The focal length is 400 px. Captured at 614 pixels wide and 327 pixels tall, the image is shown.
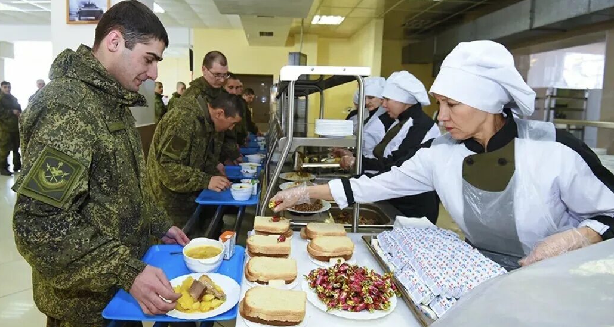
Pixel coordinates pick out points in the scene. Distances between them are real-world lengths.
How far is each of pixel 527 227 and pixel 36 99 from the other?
1.48 m

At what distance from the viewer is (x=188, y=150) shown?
2360 millimetres

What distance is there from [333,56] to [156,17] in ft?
32.6

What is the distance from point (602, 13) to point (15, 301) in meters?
6.03

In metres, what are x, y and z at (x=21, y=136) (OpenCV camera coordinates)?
(-0.79, -0.07, 1.09)

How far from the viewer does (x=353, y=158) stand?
2513mm

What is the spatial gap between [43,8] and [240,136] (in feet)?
20.5

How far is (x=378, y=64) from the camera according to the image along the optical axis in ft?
26.9

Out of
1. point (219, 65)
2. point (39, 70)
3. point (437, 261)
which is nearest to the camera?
point (437, 261)

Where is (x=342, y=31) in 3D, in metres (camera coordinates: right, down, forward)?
(0.85, -3.22, 9.72)

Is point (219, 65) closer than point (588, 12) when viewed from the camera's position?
Yes

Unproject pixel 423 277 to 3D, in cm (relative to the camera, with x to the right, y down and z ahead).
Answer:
(30, 30, 103)

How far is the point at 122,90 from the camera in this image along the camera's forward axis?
122 centimetres

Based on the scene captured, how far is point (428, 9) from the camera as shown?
722cm

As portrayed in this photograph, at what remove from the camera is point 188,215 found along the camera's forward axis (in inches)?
101

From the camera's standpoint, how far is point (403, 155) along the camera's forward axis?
2.78 meters

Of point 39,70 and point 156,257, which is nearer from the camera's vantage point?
point 156,257

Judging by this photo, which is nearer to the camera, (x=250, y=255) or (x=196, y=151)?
(x=250, y=255)

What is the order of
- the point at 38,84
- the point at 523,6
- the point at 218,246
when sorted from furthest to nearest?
the point at 38,84 → the point at 523,6 → the point at 218,246

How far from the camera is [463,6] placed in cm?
706

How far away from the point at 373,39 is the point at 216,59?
5846mm

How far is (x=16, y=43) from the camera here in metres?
11.9

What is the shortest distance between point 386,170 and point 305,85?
4.82 ft
